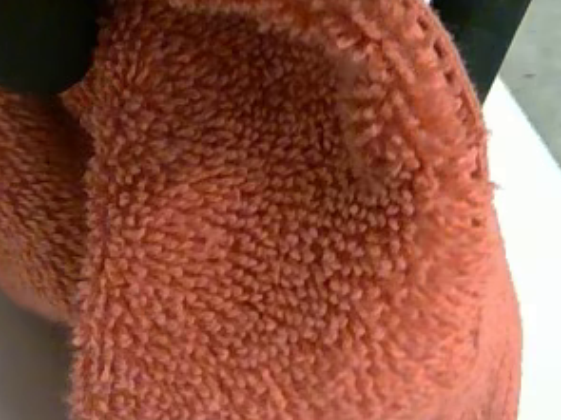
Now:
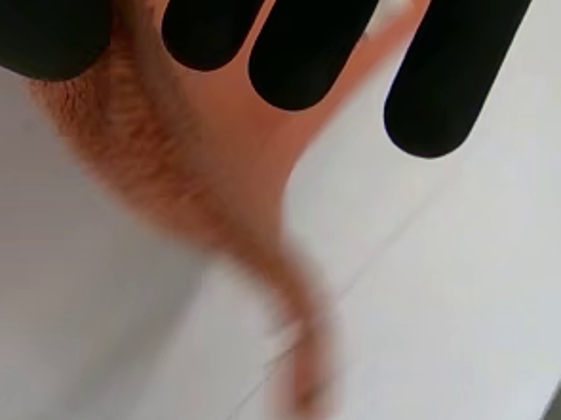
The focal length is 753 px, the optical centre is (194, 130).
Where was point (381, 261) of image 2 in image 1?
out of view
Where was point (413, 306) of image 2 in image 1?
out of view
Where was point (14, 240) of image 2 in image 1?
out of view
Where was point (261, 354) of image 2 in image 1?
out of view
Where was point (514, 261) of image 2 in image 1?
out of view
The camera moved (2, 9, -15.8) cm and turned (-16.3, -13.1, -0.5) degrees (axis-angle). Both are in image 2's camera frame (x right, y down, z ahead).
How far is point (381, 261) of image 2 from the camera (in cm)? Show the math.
Match in image 1: out of view, so can't triangulate
Depth by eye ≈ 34.2 cm
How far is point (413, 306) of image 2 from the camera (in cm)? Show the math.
Match in image 1: out of view, so can't triangulate
Depth by eye ≈ 34.6 cm
